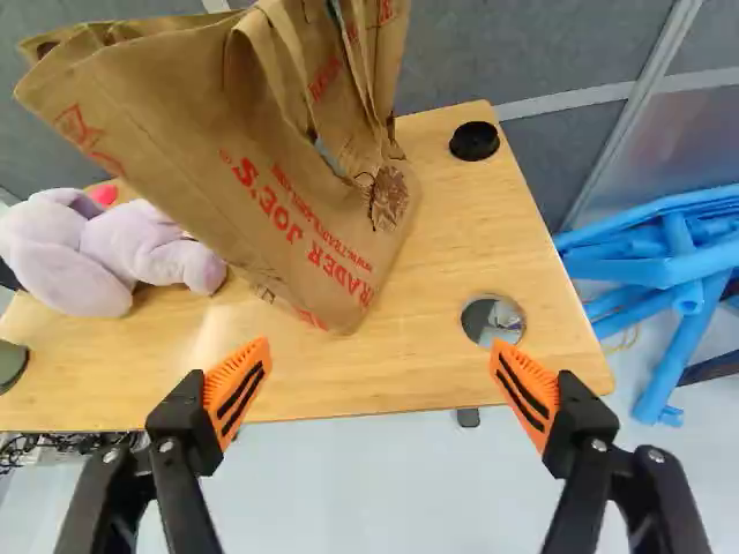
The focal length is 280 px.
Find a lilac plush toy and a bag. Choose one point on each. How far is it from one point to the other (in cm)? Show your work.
Lilac plush toy: pixel (81, 256), depth ≈ 38.6 cm
Bag: pixel (245, 120), depth ≈ 20.2 cm
Difference across the image ≈ 34.1 cm
Depth difference = 38.6 − 20.2 = 18.4 cm
Straight-line distance = √(difference across the image² + depth difference²) = √(34.1² + 18.4²) = 38.7 cm
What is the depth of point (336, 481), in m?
0.913
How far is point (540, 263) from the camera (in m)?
0.385
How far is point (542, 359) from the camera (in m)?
0.327
